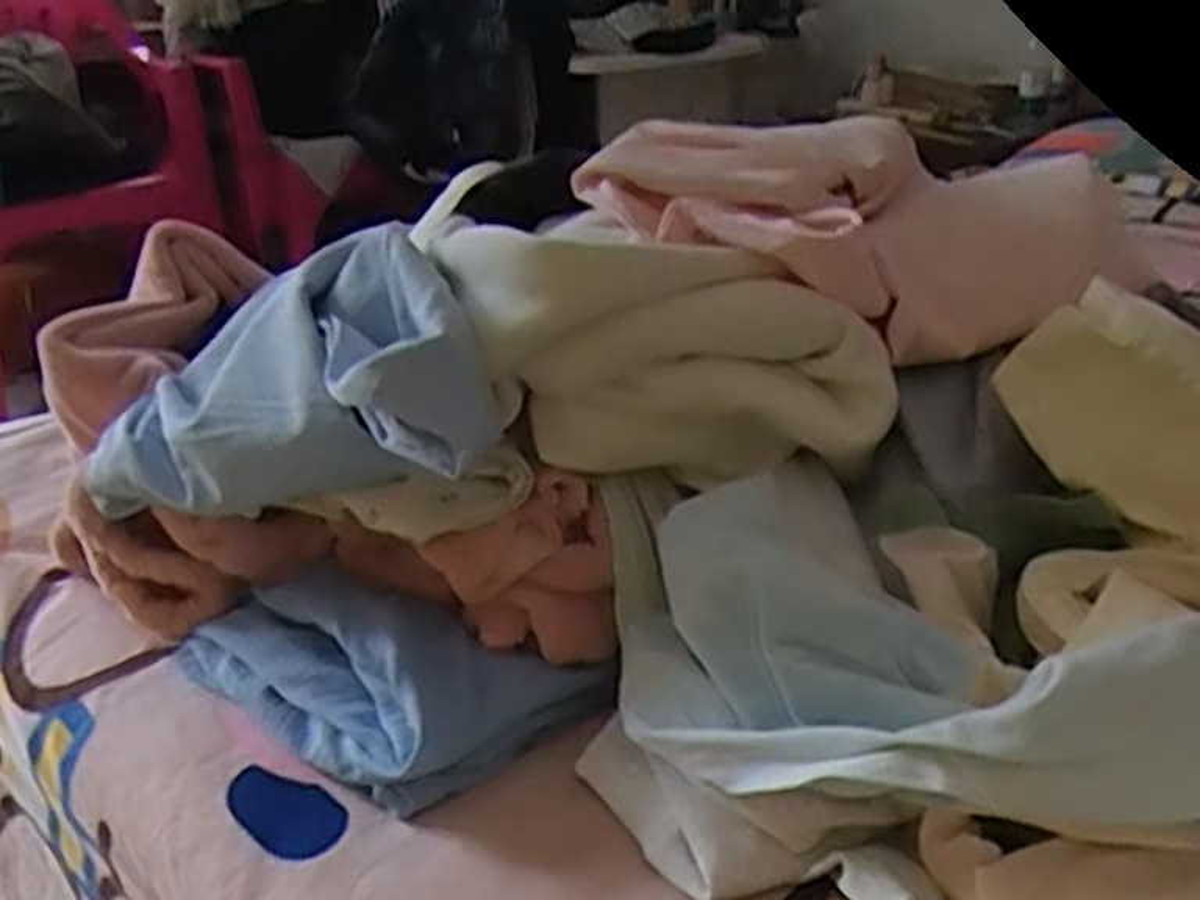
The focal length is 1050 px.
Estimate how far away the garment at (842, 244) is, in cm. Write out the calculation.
Edges: (570, 180), (1145, 290)
Real span ~ 32.8 cm
Span in the image = sqrt((1145 - 570)**2 + (290 - 180)**2) = 585 px
Distance = focal length * real span / span in the image = 1050 * 32.8 / 585 = 58.9 cm
